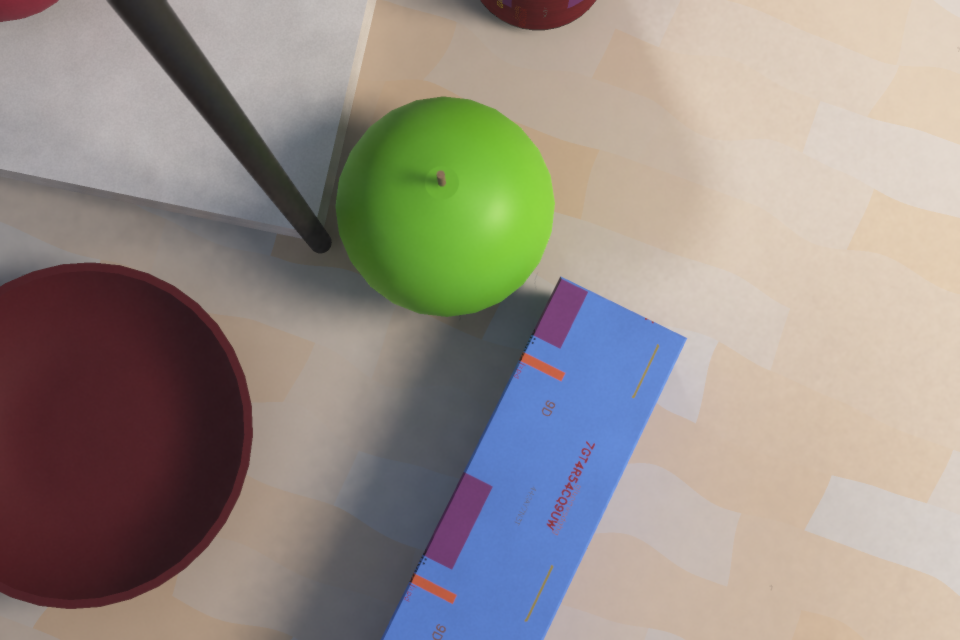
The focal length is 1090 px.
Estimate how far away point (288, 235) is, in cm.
40.6
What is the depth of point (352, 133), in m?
0.412
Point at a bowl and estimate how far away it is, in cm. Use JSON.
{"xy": [112, 434], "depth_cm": 39.4}
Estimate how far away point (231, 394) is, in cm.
38.2
